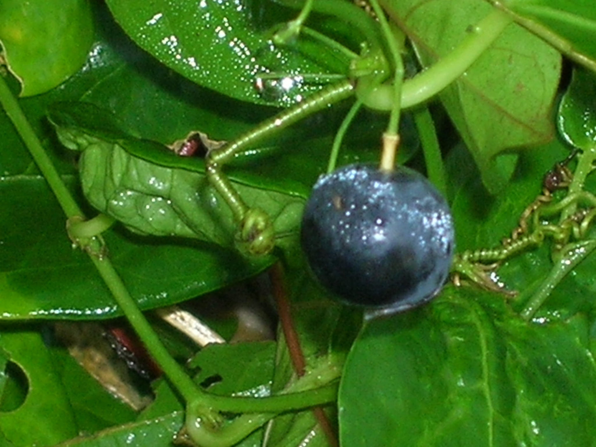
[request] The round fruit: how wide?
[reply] Maybe 1.2cm.
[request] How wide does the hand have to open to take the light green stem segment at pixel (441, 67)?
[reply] It's about 0.2cm across.
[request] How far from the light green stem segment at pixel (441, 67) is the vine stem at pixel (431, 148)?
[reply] It comes to 2.3cm.
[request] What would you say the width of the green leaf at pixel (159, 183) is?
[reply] Around 0.8cm, I'd say.
